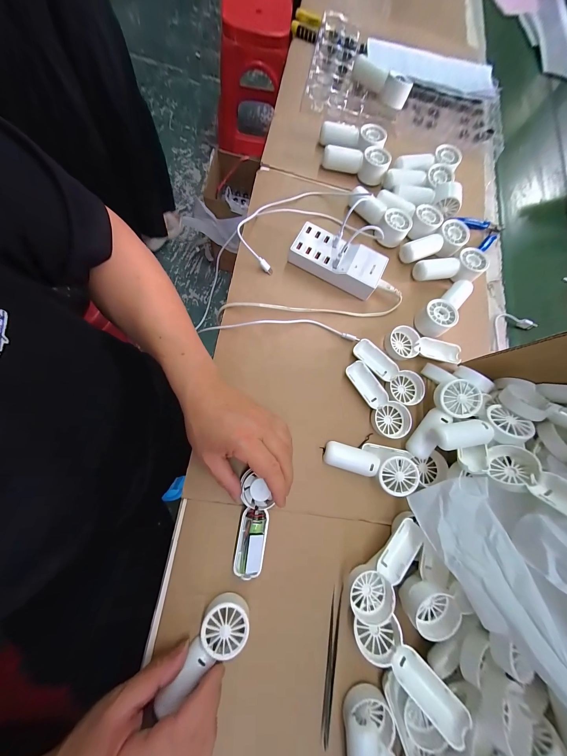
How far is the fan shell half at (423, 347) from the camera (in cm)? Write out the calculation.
Endpoints: (384, 341), (460, 347)
Real size ≈ 11.1 cm
Size in pixels = √((460 − 384)² + (347 − 341)²) = 76 px
Focal length ≈ 240 px
Depth = focal length × real size ÷ size in pixels = 240 × 11.1 ÷ 76 = 35.1 cm
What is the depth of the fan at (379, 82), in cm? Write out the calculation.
Endpoints: (352, 68), (407, 98)
Real size ≈ 11.5 cm
Size in pixels = √((407 − 352)² + (98 − 68)²) = 63 px
Depth = focal length × real size ÷ size in pixels = 240 × 11.5 ÷ 63 = 43.8 cm
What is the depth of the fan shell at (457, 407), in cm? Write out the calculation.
Endpoints: (466, 380), (422, 459)
Real size ≈ 11.2 cm
Size in pixels = √((466 − 422)² + (459 − 380)²) = 90 px
Depth = focal length × real size ÷ size in pixels = 240 × 11.2 ÷ 90 = 29.9 cm
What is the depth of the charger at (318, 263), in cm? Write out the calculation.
Endpoints: (295, 238), (380, 281)
Real size ≈ 13.9 cm
Size in pixels = √((380 − 295)² + (281 − 238)²) = 95 px
Depth = focal length × real size ÷ size in pixels = 240 × 13.9 ÷ 95 = 35.1 cm
